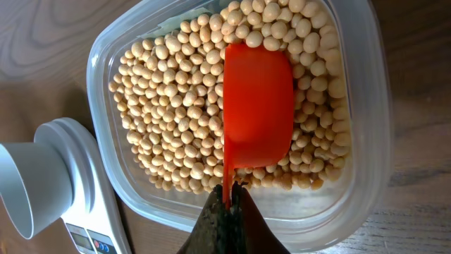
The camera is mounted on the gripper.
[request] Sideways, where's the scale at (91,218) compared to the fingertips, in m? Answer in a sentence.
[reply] In the left-right direction, the scale at (91,218) is displaced from the claw by 0.181 metres left.
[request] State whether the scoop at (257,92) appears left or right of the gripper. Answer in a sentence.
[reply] With respect to the fingers, the scoop at (257,92) is located on the right.
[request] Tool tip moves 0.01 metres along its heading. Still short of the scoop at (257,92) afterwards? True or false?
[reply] True
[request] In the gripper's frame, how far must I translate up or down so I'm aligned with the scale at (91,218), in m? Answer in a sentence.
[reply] The gripper's vertical error to the scale at (91,218), expressed in its own frame, is 0.173 metres down.
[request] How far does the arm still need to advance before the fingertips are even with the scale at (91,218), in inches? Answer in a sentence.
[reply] To be level with the scale at (91,218), the gripper must still advance 6.2 inches.
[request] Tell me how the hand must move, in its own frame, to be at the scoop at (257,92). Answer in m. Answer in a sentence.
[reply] The hand-frame displacement from the fingertips to the scoop at (257,92) is 0.015 metres right, 0.043 metres up and 0.024 metres forward.
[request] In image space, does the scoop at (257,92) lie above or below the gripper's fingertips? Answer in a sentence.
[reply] In the image, the scoop at (257,92) is above the gripper's fingertips.
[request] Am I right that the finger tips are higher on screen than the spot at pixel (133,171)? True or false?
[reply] False.
